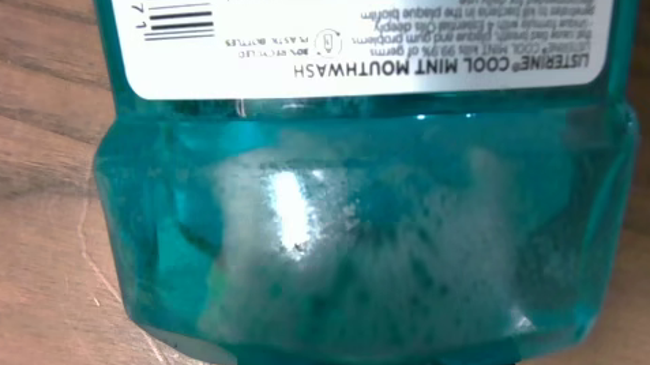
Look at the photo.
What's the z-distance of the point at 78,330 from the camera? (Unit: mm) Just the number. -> 105
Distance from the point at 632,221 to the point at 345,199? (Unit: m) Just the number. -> 0.066
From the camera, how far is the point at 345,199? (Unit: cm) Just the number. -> 5.2
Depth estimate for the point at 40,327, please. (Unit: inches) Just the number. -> 4.2
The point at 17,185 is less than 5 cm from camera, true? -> No.
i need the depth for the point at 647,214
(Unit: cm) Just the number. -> 8.1
